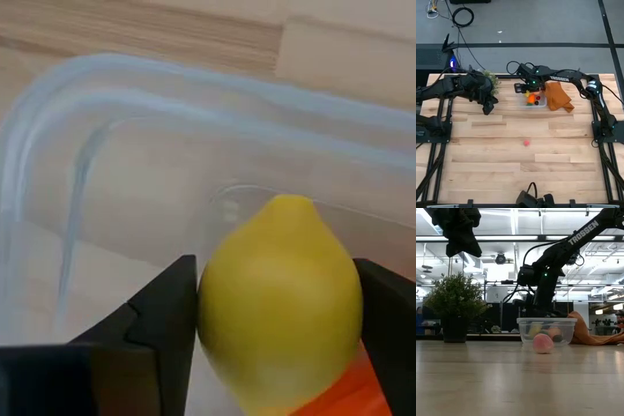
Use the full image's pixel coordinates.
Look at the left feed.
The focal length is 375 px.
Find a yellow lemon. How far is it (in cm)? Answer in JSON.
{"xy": [281, 293], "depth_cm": 8.6}
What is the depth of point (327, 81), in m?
0.130
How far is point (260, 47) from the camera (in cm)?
13.4
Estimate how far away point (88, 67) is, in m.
0.149
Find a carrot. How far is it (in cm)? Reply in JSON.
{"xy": [360, 393], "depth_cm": 11.1}
